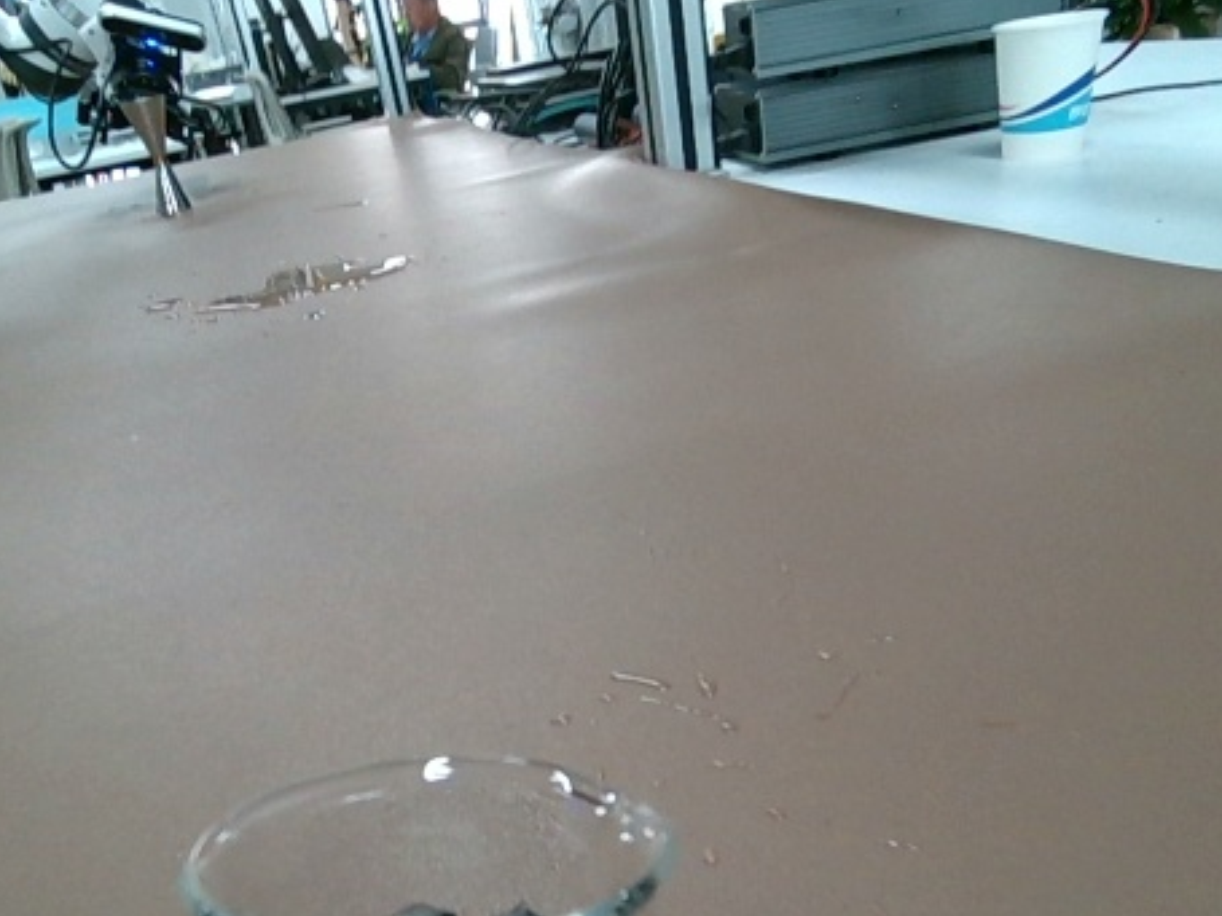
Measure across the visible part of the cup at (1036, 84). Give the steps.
Real size ≈ 5.6 cm
Endpoints: (1000, 84), (1091, 84)
Size in pixels = 1091 - 1000 = 91 px
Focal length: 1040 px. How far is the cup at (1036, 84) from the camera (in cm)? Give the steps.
Depth = focal length · real size / size in pixels = 1040 · 5.6 / 91 = 64.0 cm
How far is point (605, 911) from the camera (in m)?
0.117
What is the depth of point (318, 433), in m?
0.412
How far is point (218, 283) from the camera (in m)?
0.722
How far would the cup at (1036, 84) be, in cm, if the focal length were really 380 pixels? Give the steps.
Depth = focal length · real size / size in pixels = 380 · 5.6 / 91 = 23.4 cm
